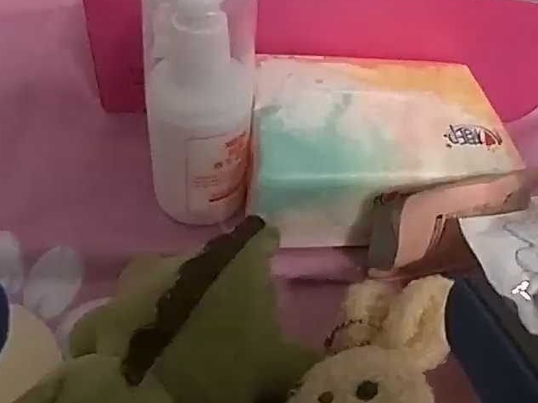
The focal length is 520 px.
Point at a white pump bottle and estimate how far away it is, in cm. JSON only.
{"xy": [198, 103], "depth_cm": 19.7}
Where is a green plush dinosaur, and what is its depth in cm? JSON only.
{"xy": [153, 391], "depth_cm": 13.8}
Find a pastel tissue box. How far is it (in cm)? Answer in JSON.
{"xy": [363, 145], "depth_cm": 20.7}
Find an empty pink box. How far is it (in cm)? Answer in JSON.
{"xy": [330, 25], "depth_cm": 24.8}
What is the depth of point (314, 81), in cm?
23.3
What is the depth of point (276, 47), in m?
0.259
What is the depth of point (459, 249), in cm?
18.7
